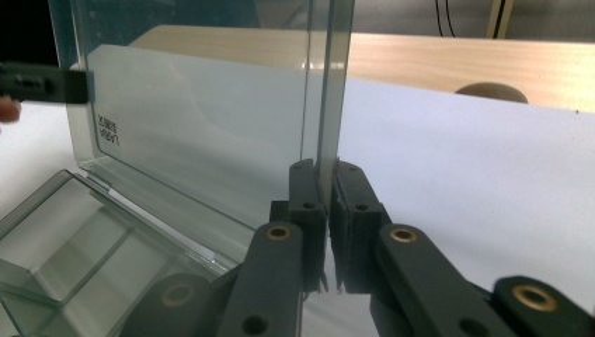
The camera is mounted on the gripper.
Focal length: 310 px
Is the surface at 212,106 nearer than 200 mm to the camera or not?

Yep.

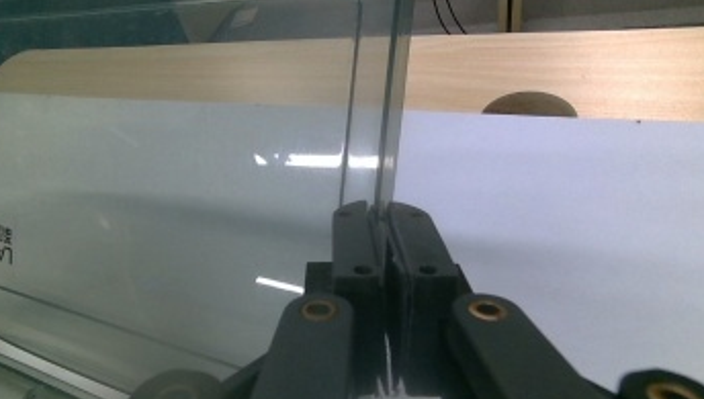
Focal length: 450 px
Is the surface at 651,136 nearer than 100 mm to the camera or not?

Nope.

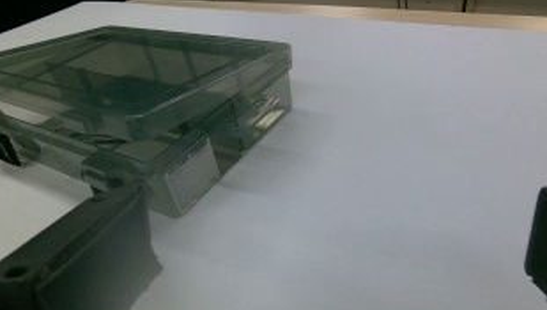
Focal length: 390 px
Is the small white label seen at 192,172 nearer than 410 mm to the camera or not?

Yep.

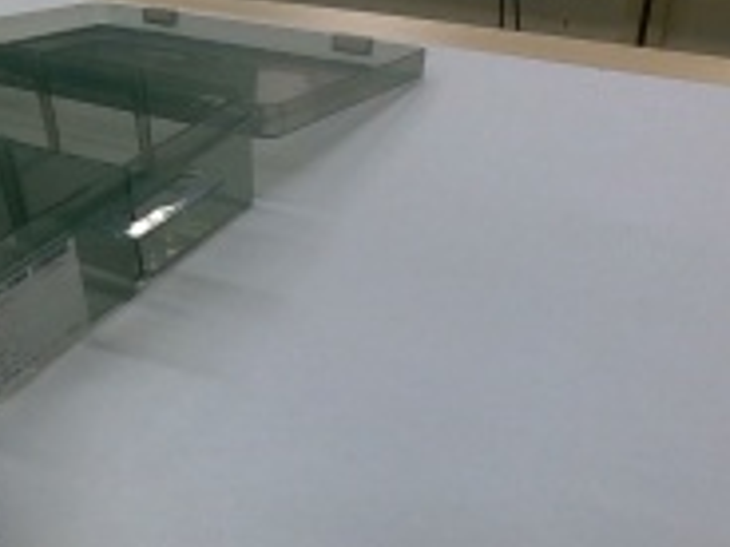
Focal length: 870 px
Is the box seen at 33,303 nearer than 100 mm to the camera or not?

Nope.

